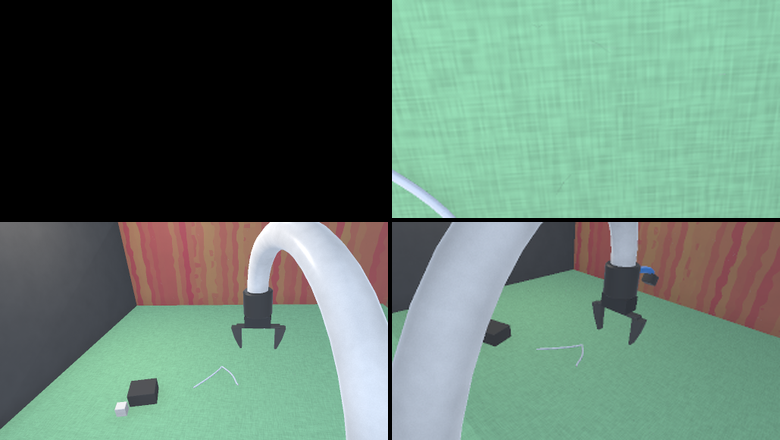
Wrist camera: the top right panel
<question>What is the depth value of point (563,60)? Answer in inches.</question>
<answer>Estimated at 7.6 inches.</answer>
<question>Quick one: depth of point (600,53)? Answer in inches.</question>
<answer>The camera is 7.5 inches from point (600,53).</answer>
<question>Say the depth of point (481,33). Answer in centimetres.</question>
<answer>Roughly 18.6 centimetres.</answer>
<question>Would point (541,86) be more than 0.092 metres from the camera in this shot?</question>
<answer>Yes.</answer>
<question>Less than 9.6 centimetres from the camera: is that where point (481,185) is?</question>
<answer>No.</answer>
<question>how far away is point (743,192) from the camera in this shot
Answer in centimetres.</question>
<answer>22.6 centimetres from the camera.</answer>
